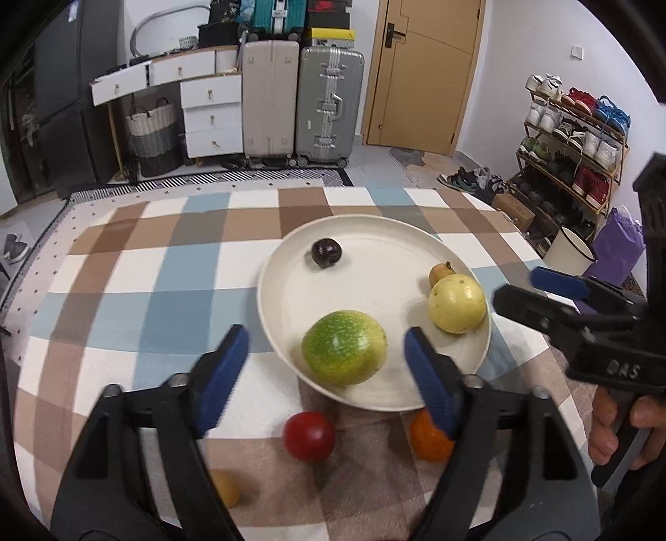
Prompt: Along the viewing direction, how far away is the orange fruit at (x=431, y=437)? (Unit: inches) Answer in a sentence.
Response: The orange fruit at (x=431, y=437) sits 4.3 inches from the camera.

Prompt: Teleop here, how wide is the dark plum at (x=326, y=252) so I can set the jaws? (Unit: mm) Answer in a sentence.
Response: The true width of the dark plum at (x=326, y=252) is 27 millimetres.

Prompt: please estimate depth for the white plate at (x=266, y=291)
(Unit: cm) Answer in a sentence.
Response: Relative to the camera, the white plate at (x=266, y=291) sits at a depth of 18.9 centimetres.

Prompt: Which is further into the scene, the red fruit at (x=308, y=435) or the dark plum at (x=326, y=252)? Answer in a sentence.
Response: Comparing the red fruit at (x=308, y=435) with the dark plum at (x=326, y=252), the object at greater depth is the dark plum.

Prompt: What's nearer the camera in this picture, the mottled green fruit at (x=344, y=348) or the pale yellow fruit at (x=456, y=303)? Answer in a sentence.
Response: When the mottled green fruit at (x=344, y=348) and the pale yellow fruit at (x=456, y=303) are compared by distance to the camera, the closer is the mottled green fruit.

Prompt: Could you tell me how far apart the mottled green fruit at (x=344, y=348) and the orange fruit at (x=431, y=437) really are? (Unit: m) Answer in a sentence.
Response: The actual distance between the mottled green fruit at (x=344, y=348) and the orange fruit at (x=431, y=437) is close to 0.076 metres.

